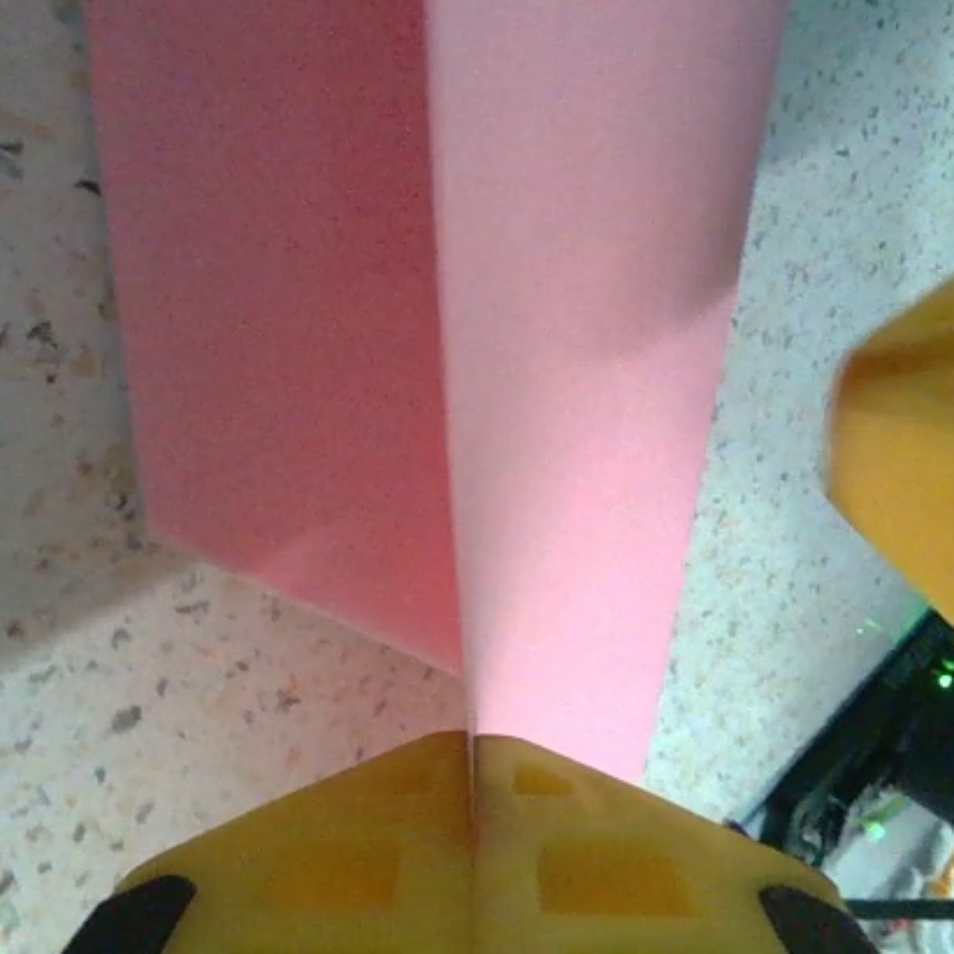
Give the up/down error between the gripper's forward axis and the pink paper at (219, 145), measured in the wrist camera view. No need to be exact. up: 6cm
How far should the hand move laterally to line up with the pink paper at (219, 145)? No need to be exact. left: 2cm
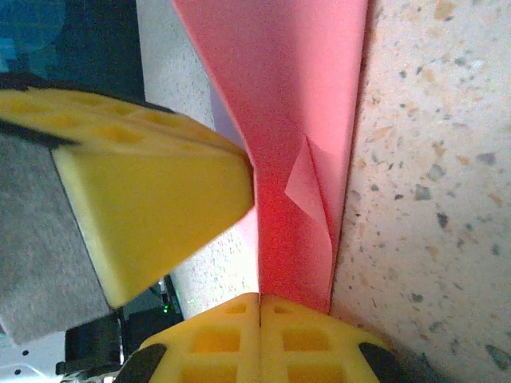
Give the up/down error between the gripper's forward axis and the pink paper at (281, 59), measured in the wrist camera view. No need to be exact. up: 7cm
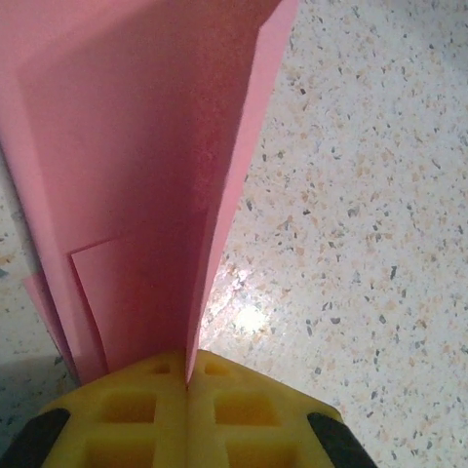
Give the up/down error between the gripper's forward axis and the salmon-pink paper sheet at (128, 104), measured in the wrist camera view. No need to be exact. up: 6cm
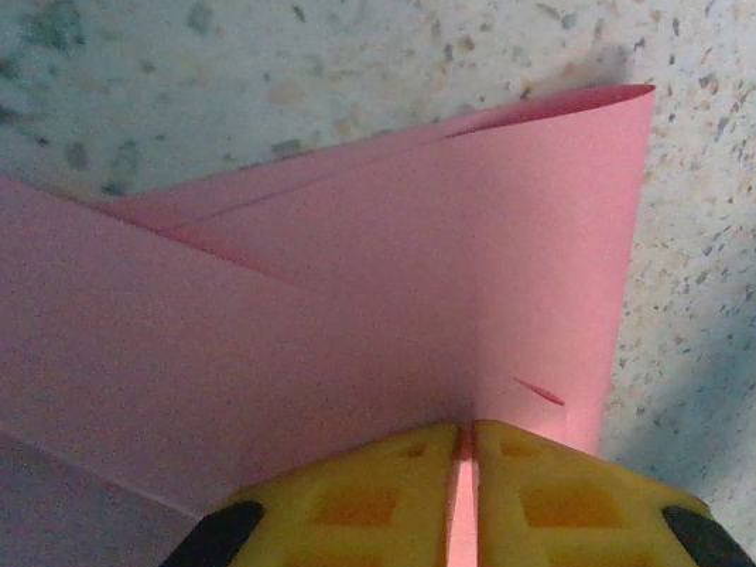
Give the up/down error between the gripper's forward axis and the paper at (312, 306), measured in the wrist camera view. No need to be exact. up: 4cm
